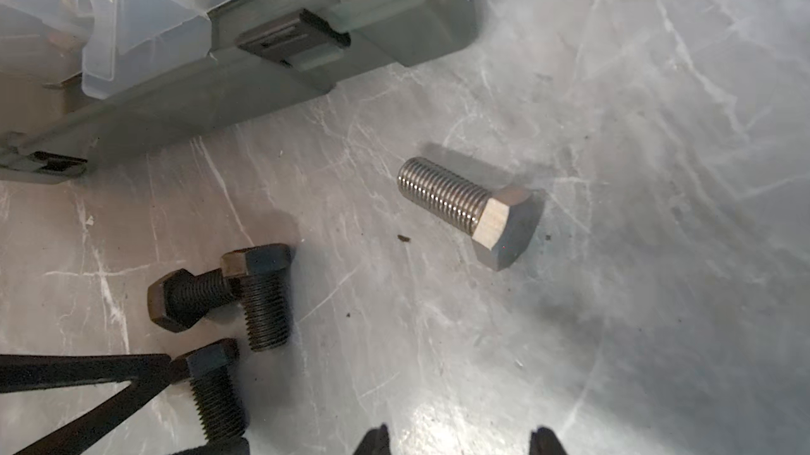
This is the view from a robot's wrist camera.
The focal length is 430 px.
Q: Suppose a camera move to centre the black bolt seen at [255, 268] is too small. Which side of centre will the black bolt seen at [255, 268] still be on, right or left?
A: left
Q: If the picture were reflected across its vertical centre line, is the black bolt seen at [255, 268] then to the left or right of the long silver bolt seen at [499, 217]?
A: right
